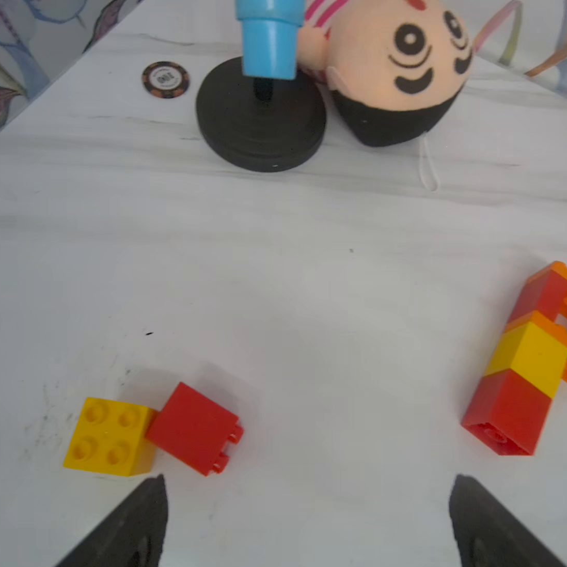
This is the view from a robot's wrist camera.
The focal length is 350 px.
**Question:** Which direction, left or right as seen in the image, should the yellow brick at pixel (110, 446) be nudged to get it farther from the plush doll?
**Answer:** left

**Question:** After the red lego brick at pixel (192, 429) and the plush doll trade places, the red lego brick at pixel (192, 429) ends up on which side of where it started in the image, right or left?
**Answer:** right

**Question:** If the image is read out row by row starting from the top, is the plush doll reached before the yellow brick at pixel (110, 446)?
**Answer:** yes

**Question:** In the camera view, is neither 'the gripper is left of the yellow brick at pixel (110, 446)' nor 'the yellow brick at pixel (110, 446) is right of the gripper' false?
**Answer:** no

